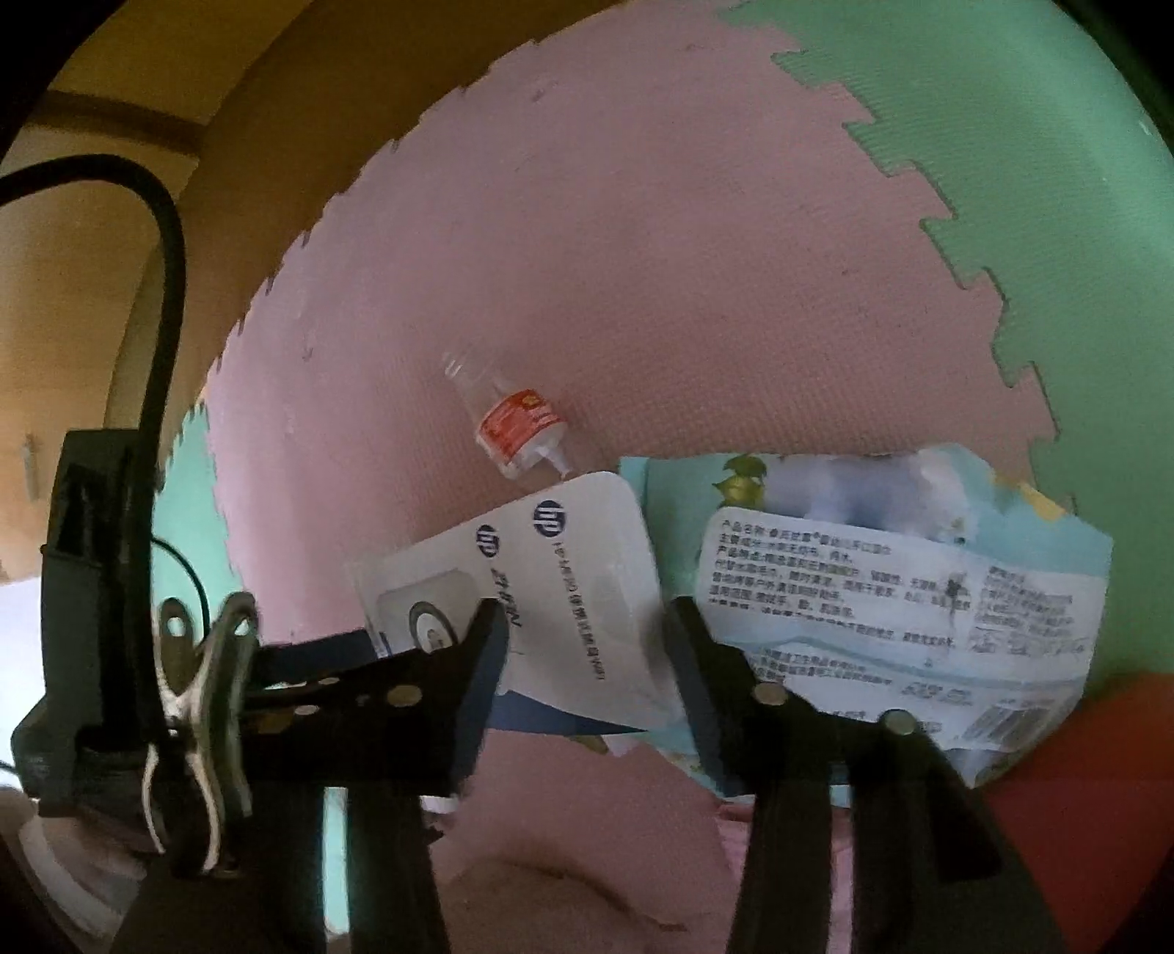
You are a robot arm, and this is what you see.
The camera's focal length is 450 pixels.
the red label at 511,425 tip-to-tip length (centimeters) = 2.9
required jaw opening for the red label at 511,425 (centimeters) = 1.9
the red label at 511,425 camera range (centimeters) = 17.0
